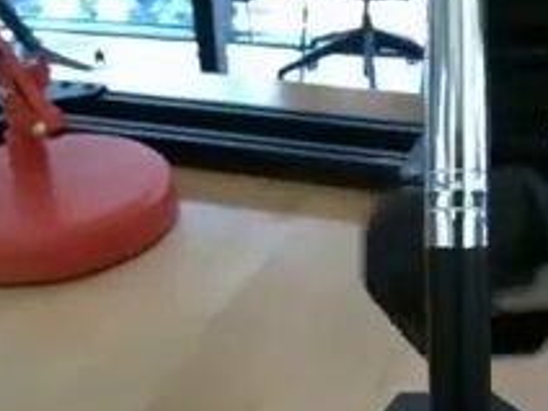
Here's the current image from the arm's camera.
the point at (84,389) camera distance ... 15.2 in
the point at (270,177) distance from viewpoint ... 22.7 in
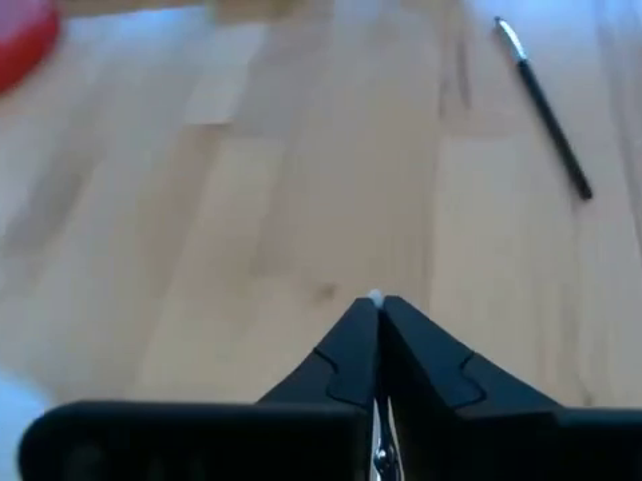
the point at (26,108) camera distance ... 13.5 in
the point at (399,247) distance from viewpoint ... 8.7 in
